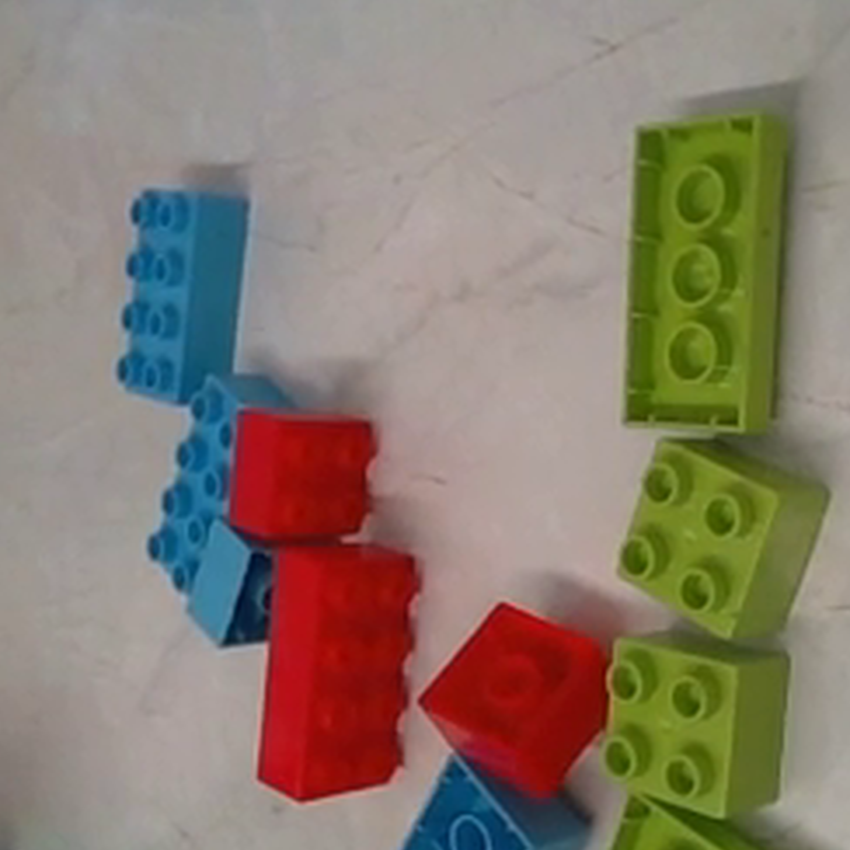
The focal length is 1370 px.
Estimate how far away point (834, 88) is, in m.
0.271
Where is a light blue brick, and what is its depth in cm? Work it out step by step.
Location: (228, 600)
Opposite edges: (229, 527), (229, 646)
Apparent span = 646 - 527 = 119 px
True span ≈ 3.3 cm
Distance = focal length · true span / apparent span = 1370 · 3.3 / 119 = 38.0 cm
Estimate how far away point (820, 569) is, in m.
0.277
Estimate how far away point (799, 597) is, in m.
0.280
